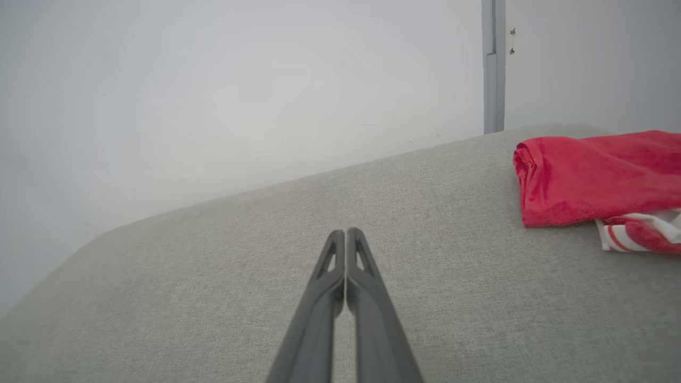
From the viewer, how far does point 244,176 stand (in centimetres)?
70.4

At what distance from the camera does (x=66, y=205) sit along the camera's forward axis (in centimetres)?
77.8

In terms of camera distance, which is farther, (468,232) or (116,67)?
(116,67)

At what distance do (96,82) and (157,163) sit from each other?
0.22 metres

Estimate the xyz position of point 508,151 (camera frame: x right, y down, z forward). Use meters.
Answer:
(0.237, -0.057, 0.364)

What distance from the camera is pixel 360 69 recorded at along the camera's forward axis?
56.0cm

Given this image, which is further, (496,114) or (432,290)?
(496,114)

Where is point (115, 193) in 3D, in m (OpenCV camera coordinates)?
(-0.647, 0.004, 0.748)

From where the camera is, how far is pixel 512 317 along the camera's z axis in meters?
0.18

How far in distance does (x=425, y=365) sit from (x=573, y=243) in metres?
0.16

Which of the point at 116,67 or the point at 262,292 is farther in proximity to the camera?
the point at 116,67

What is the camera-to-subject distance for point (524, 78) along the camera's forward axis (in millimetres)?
593

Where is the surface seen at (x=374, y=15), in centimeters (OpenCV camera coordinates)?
(6.9, -34.7, 50.9)

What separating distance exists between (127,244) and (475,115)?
76.0 centimetres

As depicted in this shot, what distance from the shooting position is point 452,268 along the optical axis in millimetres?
227

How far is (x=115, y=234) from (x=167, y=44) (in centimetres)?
41.9

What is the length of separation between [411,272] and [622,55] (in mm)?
757

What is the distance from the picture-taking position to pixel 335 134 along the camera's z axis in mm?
637

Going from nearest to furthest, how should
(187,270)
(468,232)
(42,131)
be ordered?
(468,232) < (187,270) < (42,131)

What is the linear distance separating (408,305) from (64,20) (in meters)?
0.84

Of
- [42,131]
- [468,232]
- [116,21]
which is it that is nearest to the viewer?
[468,232]

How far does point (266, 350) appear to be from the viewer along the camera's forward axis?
21.9cm

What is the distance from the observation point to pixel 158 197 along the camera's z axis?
0.75 metres
